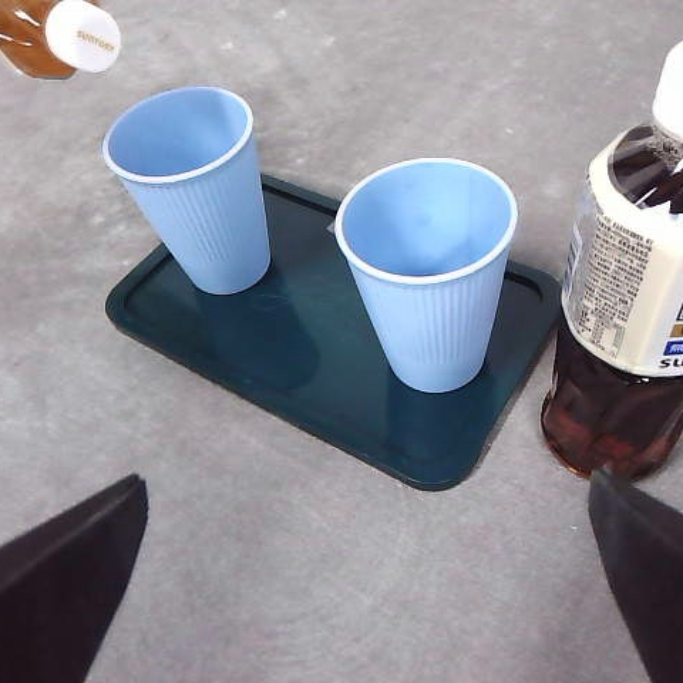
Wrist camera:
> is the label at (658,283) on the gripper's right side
yes
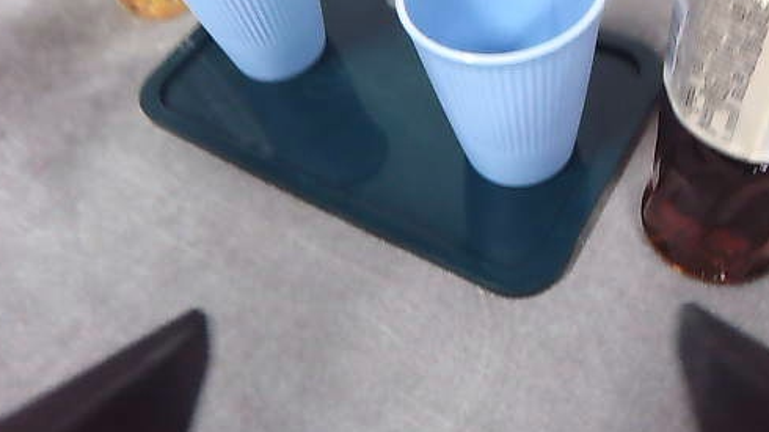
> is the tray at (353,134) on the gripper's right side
no
